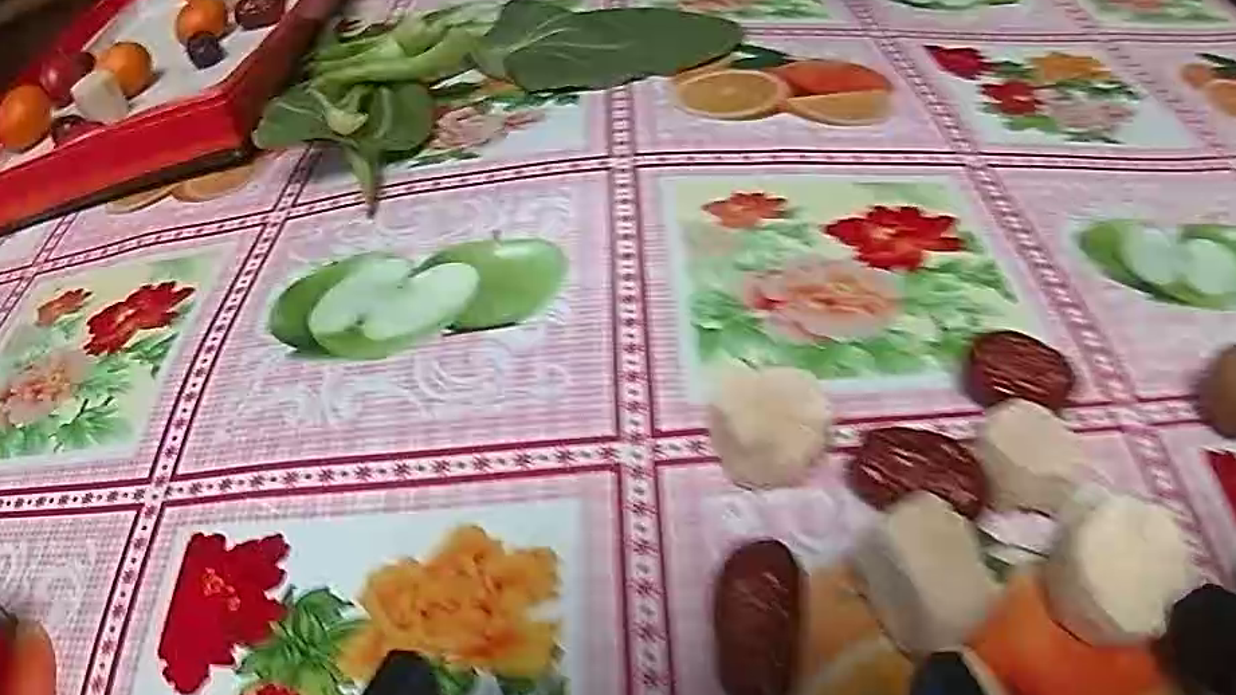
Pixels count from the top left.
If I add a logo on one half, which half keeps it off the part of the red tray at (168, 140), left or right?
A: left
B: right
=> B
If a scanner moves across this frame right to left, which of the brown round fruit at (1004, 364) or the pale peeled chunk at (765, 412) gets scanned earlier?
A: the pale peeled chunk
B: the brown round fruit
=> B
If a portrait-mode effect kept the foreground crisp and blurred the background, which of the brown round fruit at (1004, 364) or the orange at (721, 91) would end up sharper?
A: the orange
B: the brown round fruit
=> B
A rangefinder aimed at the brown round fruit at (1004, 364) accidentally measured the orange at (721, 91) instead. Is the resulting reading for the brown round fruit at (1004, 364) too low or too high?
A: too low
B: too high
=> B
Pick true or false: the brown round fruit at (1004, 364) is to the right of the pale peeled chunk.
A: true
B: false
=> A
